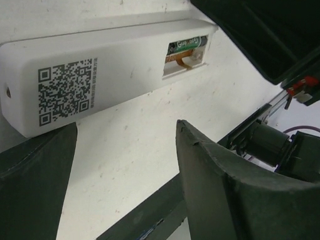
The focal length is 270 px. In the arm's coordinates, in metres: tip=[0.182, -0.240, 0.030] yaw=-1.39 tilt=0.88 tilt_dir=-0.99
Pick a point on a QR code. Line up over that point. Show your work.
QR code: pixel (66, 84)
Spot straight below the gripper: (96, 106)
Gap right in the picture ≈ -0.031 m
Gap up in the picture ≈ 0.037 m
Picture right, in the arm's axes = (cos(yaw), sin(yaw)) = (cos(-1.39), sin(-1.39)) = (0.180, -0.984)
Picture up, in the arm's axes = (-sin(yaw), cos(yaw)) = (0.984, 0.180)
Move = gap right × picture right + gap up × picture up = -0.031 × (0.180, -0.984) + 0.037 × (0.984, 0.180) = (0.031, 0.037) m
Target = tip + move = (0.182, -0.240) + (0.031, 0.037) = (0.213, -0.203) m
Length of the move = √(0.031² + 0.037²) = 0.048 m
Lined up before the move (within 0.02 m)? 0.048 ≥ 0.02, so no
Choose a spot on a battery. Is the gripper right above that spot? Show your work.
Battery: pixel (187, 44)
Spot straight below the gripper: (96, 106)
Gap right in the picture ≈ 0.061 m
Gap up in the picture ≈ 0.027 m
Picture right, in the arm's axes = (cos(yaw), sin(yaw)) = (cos(-1.39), sin(-1.39)) = (0.180, -0.984)
Picture up, in the arm's axes = (-sin(yaw), cos(yaw)) = (0.984, 0.180)
Move = gap right × picture right + gap up × picture up = 0.061 × (0.180, -0.984) + 0.027 × (0.984, 0.180) = (0.038, -0.055) m
Target = tip + move = (0.182, -0.240) + (0.038, -0.055) = (0.220, -0.295) m
Length of the move = √(0.038² + (-0.055)²) = 0.067 m
Lined up (within 0.02 m)? 0.067 ≥ 0.02, so no
